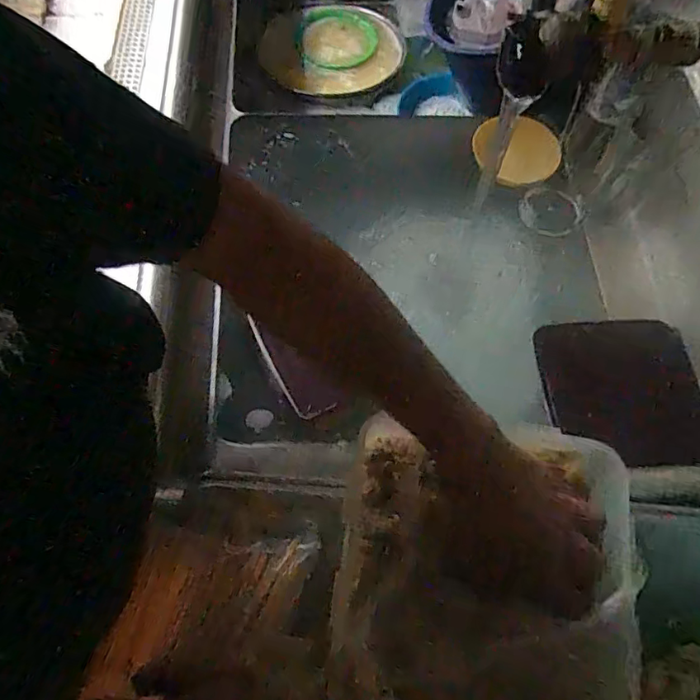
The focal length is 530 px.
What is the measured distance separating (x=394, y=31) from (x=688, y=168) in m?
0.71

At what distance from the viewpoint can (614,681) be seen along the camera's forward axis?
374 mm

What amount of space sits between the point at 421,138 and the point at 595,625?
0.68 metres

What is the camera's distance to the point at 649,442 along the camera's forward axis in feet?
2.18

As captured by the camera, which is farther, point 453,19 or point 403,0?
point 403,0

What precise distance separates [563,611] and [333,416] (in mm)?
315

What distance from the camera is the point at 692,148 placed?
2.104ft

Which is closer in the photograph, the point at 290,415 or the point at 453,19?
the point at 290,415

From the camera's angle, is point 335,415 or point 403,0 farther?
point 403,0

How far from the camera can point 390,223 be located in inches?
29.45

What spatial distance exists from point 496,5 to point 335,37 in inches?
20.34

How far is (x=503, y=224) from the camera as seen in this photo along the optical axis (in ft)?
2.50

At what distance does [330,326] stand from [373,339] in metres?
0.04

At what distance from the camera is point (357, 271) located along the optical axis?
39.1cm

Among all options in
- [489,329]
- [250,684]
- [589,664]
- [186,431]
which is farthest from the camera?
[489,329]

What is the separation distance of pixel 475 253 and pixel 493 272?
0.125 ft

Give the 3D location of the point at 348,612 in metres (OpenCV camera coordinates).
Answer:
(-0.002, 0.212, 0.442)

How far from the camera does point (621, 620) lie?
0.39 metres

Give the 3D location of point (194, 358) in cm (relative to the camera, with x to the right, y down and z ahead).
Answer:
(-18.8, 0.9, 63.7)

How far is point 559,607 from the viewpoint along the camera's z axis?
1.319 feet

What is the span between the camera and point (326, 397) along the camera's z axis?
25.27 inches

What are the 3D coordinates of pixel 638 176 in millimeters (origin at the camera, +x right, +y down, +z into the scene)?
(381, -231, 692)

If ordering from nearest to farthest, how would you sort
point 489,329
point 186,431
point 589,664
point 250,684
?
point 589,664
point 250,684
point 186,431
point 489,329
